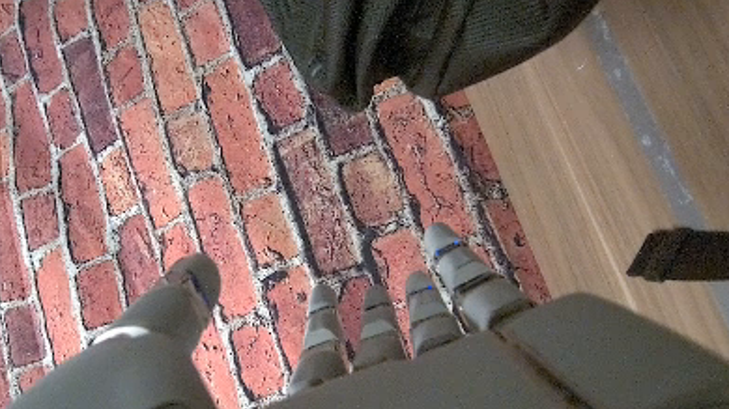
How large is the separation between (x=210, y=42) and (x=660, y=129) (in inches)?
21.94

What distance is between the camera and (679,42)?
215 millimetres

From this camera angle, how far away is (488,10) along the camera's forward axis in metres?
0.175

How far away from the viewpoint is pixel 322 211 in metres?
0.524

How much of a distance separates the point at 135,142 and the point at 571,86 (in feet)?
1.800

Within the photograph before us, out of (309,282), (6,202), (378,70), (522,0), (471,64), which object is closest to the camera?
(522,0)

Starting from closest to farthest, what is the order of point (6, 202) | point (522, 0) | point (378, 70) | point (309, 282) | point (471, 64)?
point (522, 0) → point (471, 64) → point (378, 70) → point (309, 282) → point (6, 202)

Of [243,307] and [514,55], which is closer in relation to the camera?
[514,55]

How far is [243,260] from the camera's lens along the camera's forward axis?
51.8 cm

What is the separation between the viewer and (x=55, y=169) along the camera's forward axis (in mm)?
607

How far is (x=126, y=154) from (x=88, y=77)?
14.7cm

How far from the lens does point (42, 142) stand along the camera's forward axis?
24.56 inches

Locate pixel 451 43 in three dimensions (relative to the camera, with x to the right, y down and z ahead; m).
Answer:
(0.036, -0.062, 0.197)

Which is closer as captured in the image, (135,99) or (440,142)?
(440,142)

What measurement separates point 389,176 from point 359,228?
0.229ft

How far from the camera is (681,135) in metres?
0.231

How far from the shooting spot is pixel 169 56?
24.26 inches

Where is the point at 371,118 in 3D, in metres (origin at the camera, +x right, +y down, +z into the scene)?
(0.004, -0.097, 0.550)

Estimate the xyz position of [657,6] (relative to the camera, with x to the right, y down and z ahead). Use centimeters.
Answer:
(13.0, -8.0, 22.2)

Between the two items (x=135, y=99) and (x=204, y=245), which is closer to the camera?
(x=204, y=245)

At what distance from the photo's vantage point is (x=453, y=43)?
0.197 m

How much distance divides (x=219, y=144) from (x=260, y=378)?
0.966ft

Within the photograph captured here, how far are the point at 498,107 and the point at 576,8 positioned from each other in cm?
30.7
